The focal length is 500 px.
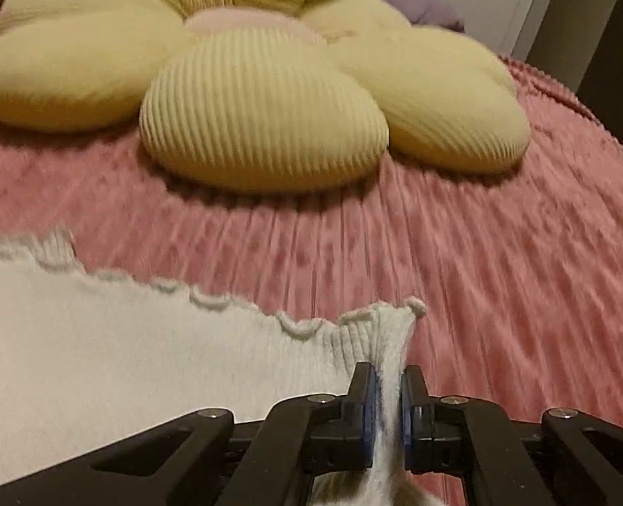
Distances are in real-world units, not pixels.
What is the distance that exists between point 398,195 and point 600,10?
11.551 feet

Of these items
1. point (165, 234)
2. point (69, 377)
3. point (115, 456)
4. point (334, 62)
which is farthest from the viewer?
point (334, 62)

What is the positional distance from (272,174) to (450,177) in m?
0.131

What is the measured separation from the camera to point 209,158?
25.3 cm

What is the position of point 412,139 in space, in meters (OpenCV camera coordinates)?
(0.064, -0.074, 0.313)

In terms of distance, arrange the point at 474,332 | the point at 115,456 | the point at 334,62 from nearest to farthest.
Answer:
1. the point at 115,456
2. the point at 474,332
3. the point at 334,62

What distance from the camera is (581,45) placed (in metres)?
2.902

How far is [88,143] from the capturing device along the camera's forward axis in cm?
28.3

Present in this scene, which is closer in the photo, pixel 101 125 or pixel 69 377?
pixel 69 377

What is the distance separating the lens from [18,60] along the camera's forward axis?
0.263 metres

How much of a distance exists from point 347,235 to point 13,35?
0.895 feet

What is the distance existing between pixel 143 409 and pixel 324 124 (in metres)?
0.180

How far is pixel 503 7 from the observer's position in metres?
1.603

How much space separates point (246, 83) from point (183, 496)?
236 mm

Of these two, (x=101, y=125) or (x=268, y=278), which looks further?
(x=101, y=125)

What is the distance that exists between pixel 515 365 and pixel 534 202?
170 mm

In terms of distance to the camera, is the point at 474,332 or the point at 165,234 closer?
the point at 474,332

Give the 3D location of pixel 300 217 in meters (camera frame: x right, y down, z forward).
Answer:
(-0.006, -0.018, 0.256)

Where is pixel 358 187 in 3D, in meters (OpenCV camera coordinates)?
(0.027, -0.038, 0.286)

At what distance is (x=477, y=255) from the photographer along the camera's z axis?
0.248 meters

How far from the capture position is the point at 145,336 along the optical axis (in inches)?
5.99

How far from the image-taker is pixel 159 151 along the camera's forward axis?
0.261 m

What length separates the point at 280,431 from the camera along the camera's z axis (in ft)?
0.277
